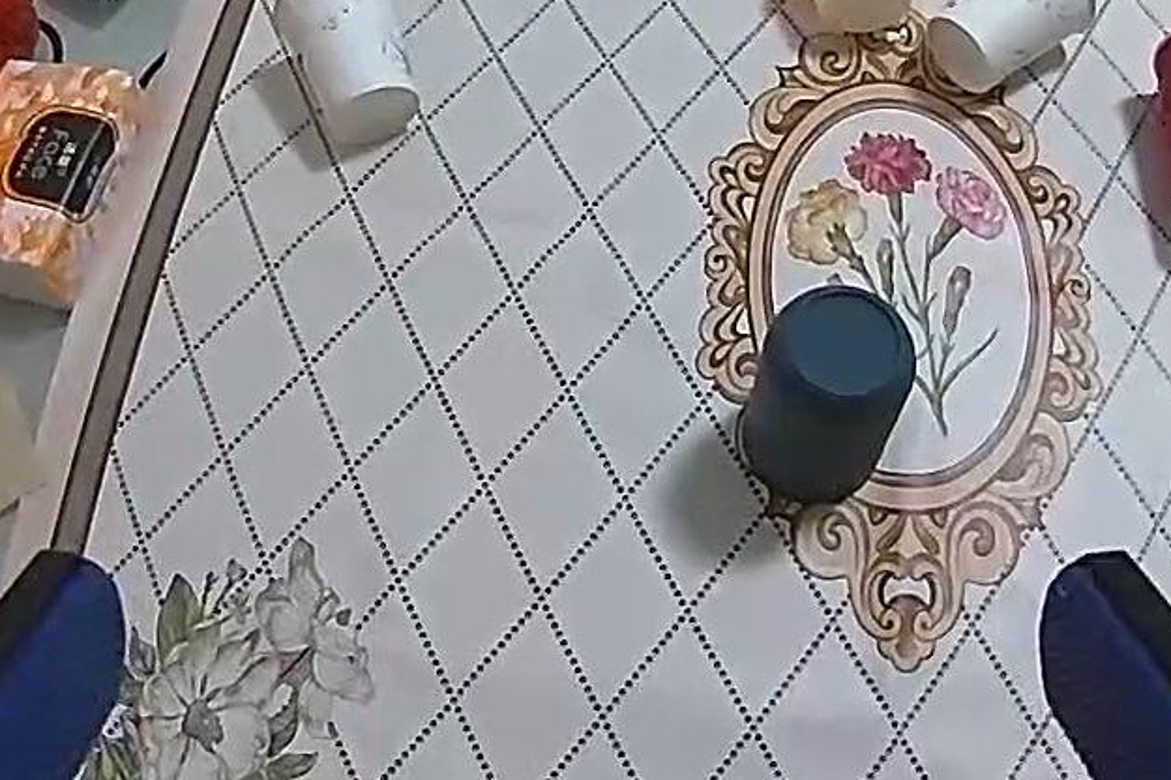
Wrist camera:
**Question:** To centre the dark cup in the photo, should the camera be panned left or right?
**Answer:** Right

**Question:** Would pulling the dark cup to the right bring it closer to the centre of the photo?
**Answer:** No

